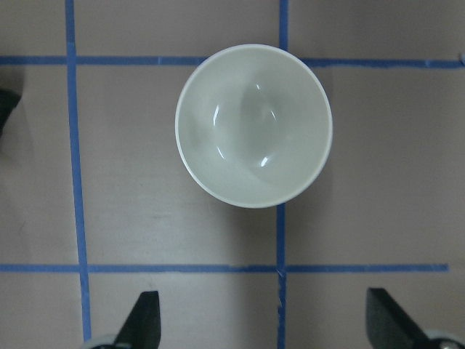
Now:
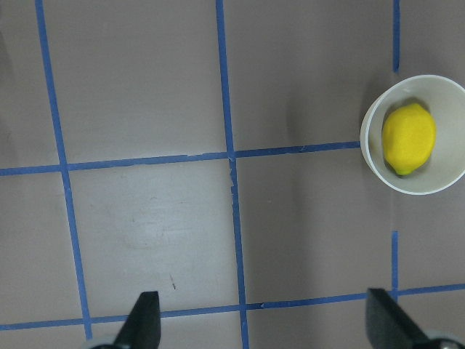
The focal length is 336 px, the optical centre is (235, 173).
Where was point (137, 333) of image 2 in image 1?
on the gripper
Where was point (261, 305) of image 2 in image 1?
out of view
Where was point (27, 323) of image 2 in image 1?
out of view
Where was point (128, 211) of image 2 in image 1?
hidden
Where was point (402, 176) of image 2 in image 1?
out of view
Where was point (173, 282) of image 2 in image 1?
out of view
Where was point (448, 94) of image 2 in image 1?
out of view
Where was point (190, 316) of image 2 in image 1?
out of view
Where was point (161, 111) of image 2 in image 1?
[208, 224]
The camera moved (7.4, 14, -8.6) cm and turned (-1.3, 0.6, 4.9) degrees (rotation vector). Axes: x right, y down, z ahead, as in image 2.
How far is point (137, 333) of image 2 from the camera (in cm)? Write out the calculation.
Same point in image 1: it moves with the camera, so can't triangulate
Estimated depth ≈ 11.4 cm
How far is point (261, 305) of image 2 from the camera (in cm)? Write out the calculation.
Same point in image 1: out of view, so can't triangulate
Estimated depth ≈ 52.8 cm
